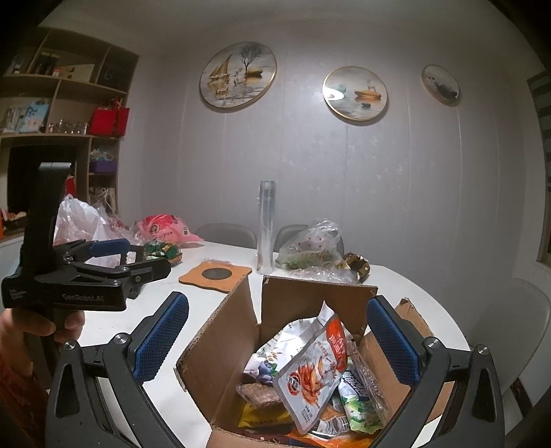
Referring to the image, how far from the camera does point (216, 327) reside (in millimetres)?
152

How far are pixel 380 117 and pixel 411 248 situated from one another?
0.84m

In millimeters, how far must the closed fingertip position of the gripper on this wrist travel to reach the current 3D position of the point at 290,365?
62

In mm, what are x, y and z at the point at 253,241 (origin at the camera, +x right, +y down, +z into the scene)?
(-115, 37, 1150)

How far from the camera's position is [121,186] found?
1.39 metres

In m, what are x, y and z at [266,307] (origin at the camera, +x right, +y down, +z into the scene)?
(-0.010, 0.085, 0.239)

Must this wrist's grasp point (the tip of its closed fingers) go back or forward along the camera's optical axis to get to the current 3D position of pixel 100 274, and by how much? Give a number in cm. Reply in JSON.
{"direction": "back", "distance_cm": 1.9}

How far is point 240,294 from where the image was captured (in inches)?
8.29

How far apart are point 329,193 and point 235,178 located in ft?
2.01

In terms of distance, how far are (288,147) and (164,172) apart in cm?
101.7

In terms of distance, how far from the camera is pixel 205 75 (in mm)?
1214

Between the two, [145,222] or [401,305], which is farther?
[145,222]

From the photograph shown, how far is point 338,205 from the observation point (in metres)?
1.21

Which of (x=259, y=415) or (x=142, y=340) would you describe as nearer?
(x=142, y=340)

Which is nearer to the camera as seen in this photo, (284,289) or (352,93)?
(284,289)

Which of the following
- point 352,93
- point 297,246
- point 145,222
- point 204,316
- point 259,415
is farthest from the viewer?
point 352,93

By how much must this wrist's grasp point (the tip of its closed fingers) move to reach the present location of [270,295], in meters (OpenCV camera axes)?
(-0.005, 0.032, 0.104)

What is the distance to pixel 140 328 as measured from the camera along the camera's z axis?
7.1 centimetres

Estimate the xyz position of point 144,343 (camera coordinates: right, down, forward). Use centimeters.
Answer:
(-5.1, 4.3, 6.4)

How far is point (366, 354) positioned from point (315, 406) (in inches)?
3.93

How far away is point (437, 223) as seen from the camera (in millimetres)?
1045

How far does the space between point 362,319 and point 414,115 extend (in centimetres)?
134.9

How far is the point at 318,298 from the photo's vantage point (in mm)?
223

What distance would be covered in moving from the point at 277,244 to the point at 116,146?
151.1cm

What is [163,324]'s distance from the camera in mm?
80

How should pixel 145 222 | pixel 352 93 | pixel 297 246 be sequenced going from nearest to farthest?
pixel 297 246 < pixel 145 222 < pixel 352 93

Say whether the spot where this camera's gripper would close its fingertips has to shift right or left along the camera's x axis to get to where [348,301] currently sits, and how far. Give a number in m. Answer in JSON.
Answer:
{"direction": "right", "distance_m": 0.080}
